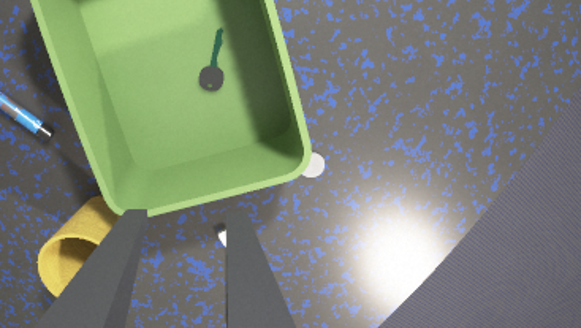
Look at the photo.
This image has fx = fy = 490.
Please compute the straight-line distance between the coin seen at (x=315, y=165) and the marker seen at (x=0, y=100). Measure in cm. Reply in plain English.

approx 28.4 cm

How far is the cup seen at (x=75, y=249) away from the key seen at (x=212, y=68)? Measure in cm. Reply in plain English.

Estimated: 20.1 cm.

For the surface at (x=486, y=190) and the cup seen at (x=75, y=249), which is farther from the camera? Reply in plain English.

It would be the surface at (x=486, y=190).

